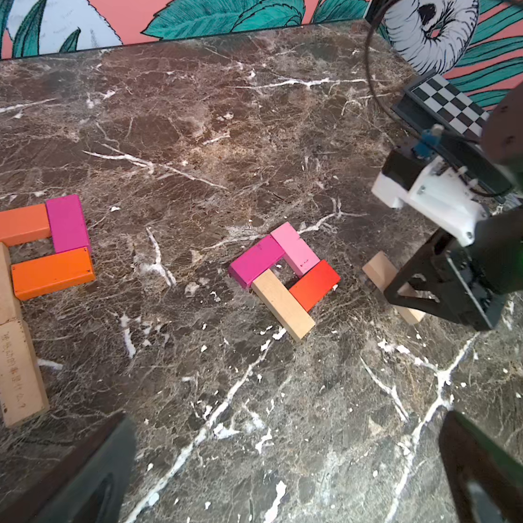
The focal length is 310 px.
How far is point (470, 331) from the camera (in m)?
0.392
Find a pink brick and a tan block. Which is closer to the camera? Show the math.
Pink brick: at (299, 256), depth ≈ 36.3 cm
Tan block: at (22, 398), depth ≈ 23.9 cm
Comparison: 23.9 < 36.3
Closer: tan block
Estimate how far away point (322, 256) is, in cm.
38.9
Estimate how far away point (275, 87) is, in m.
0.519
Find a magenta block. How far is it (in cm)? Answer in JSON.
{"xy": [63, 207], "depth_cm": 31.6}
